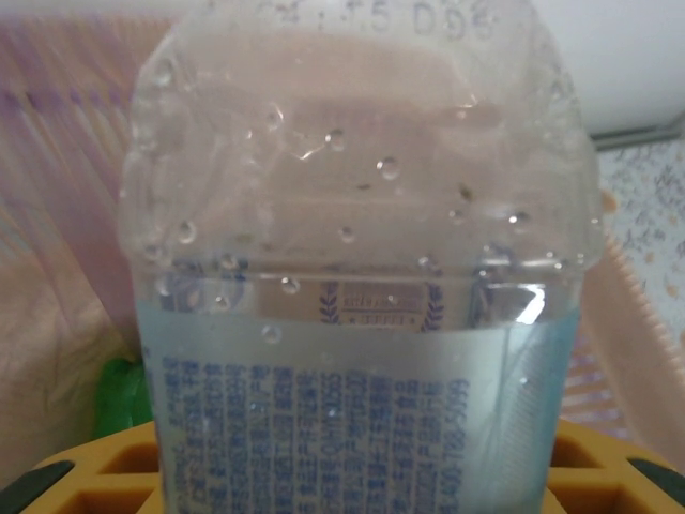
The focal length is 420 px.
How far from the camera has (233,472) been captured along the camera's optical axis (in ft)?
0.171

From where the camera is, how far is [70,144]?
14.3 cm

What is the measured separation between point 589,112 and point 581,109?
24 mm

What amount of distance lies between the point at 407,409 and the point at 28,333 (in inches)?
9.02

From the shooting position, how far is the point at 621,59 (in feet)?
1.674

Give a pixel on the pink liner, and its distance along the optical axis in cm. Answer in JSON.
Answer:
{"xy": [64, 268], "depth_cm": 19.1}

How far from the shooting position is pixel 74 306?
21.8cm

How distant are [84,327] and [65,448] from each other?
0.328 feet

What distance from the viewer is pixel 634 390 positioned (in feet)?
0.373

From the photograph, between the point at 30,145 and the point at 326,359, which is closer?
the point at 326,359

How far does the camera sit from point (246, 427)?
0.172 feet

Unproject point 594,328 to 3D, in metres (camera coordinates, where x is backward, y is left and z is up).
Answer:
(-0.123, -0.076, -0.021)

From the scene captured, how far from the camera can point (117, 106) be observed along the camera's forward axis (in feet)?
0.454

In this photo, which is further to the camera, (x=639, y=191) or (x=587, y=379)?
(x=639, y=191)

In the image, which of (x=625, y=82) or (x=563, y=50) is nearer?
(x=563, y=50)

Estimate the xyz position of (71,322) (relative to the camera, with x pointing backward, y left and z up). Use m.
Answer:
(-0.228, 0.146, -0.036)

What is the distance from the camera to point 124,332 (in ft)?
0.883

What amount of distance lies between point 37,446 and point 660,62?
766 millimetres
